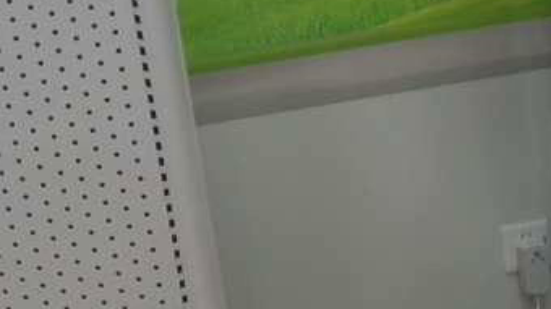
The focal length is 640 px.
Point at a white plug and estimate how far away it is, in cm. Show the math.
Pixel: (532, 259)
Edges: (534, 246), (534, 295)
Size in pixels = 295 - 246 = 49 px
True size ≈ 8.4 cm
Distance = focal length × true size / size in pixels = 640 × 8.4 / 49 = 109.7 cm
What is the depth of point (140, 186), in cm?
56.6
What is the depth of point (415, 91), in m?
1.09
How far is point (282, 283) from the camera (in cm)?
111.8
